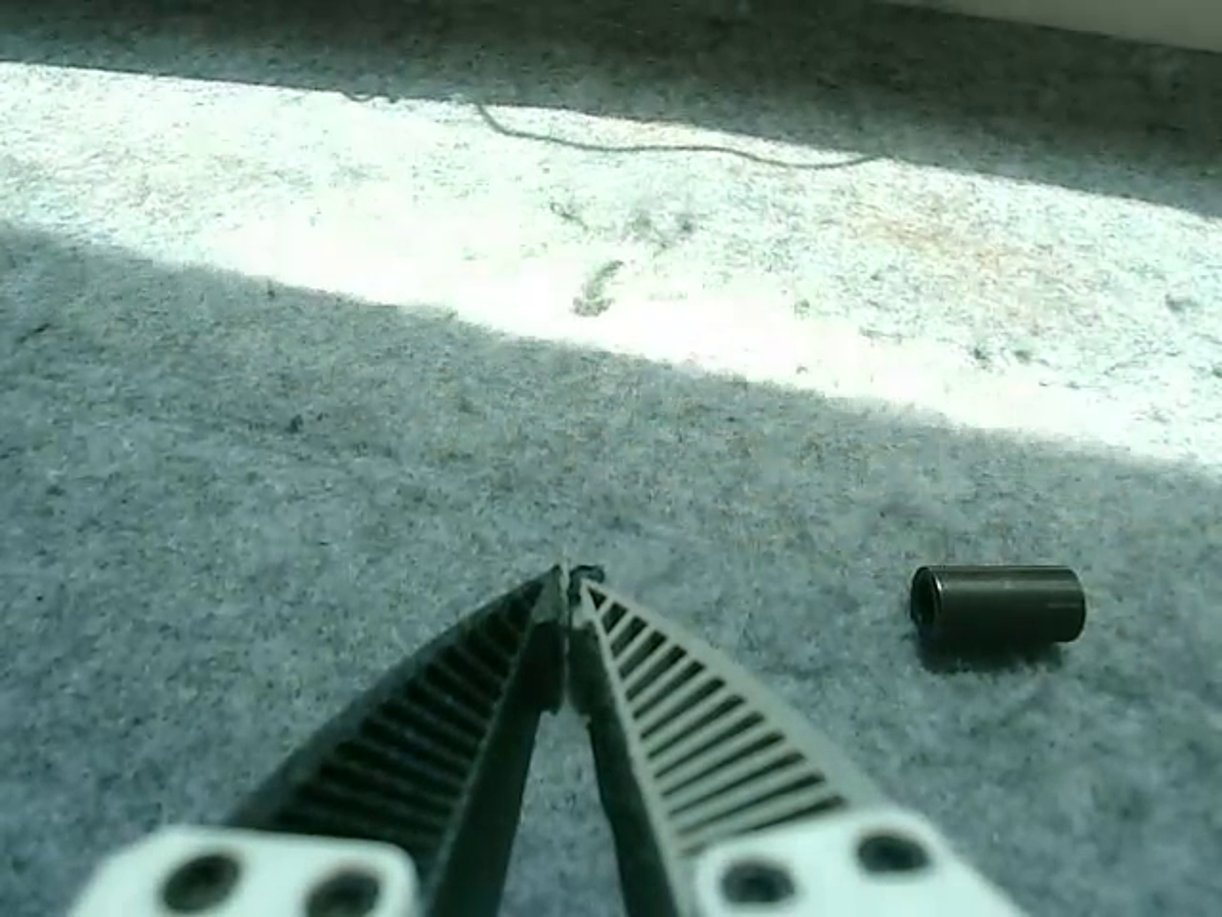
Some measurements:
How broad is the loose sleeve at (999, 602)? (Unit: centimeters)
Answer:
Roughly 1.9 cm
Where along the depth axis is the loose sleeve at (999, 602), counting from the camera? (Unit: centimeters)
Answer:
Roughly 19.6 cm
